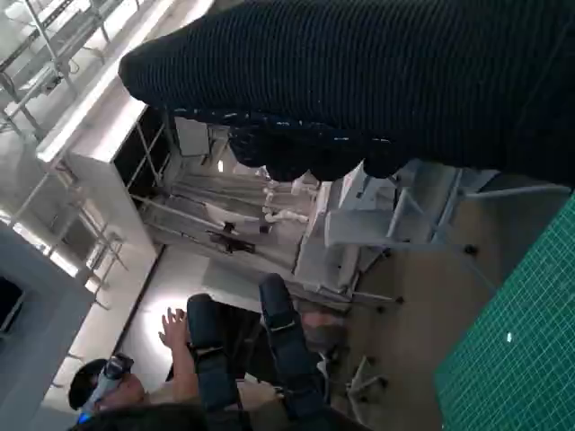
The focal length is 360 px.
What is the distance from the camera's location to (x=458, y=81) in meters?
0.075

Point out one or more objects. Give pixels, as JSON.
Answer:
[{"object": "person", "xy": [184, 366]}, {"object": "glove", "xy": [377, 81]}]

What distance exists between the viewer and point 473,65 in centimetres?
7.3

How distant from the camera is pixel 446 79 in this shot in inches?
2.97
